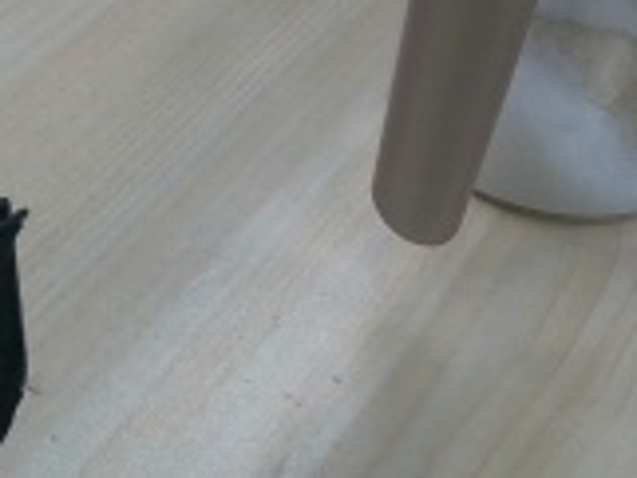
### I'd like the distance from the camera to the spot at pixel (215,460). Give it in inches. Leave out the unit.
6.1

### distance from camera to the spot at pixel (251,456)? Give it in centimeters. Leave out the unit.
15.5

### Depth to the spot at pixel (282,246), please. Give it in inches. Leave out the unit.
7.2

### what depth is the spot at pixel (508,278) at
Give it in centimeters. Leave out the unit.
18.1

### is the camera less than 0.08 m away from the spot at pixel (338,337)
No

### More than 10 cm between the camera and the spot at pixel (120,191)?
Yes

